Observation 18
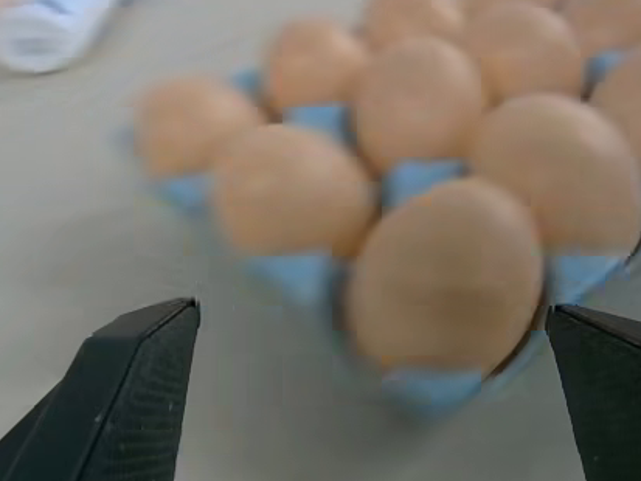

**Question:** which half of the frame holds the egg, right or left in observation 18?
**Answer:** Right.

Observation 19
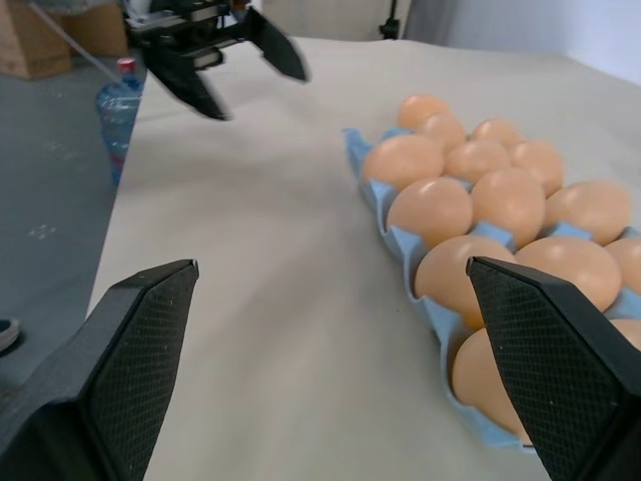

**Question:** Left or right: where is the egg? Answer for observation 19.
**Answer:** Right.

